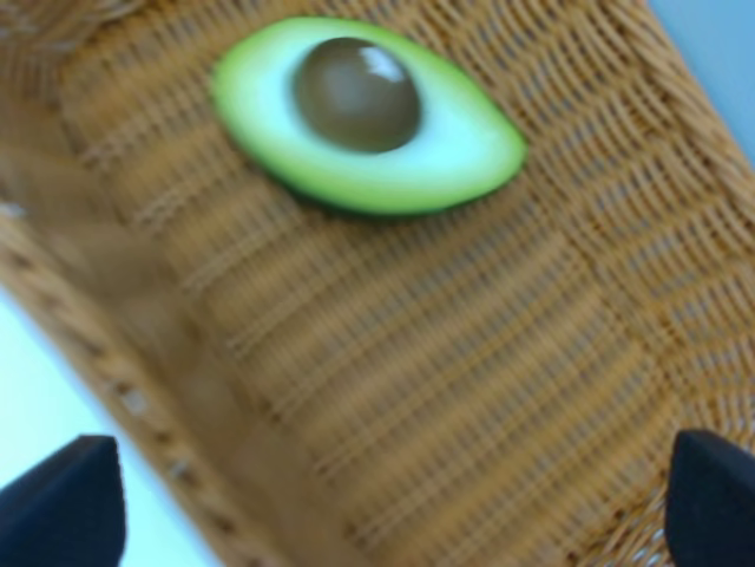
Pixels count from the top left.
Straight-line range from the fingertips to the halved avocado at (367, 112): 107 millimetres.
